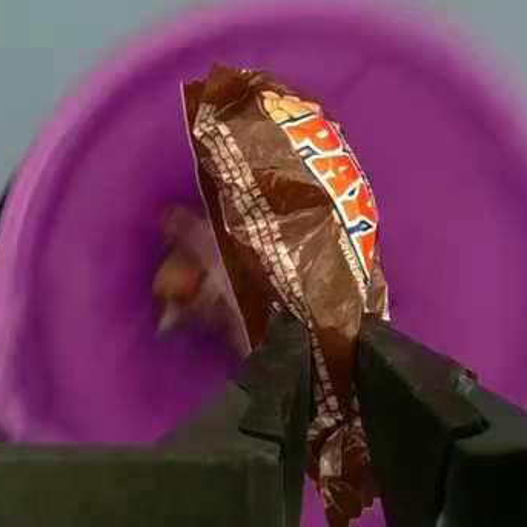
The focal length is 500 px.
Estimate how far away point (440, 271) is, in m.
0.292
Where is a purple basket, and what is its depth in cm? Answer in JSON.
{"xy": [92, 381], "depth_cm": 24.7}
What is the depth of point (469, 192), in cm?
29.2
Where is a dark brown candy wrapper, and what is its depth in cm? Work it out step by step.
Pixel: (283, 182)
Edges: (250, 72), (376, 494)
Apparent size = √((376 - 250)² + (494 - 72)²) = 440 px
True size ≈ 9.4 cm
Distance = focal length × true size / apparent size = 500 × 9.4 / 440 = 10.7 cm
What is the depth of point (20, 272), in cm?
23.4
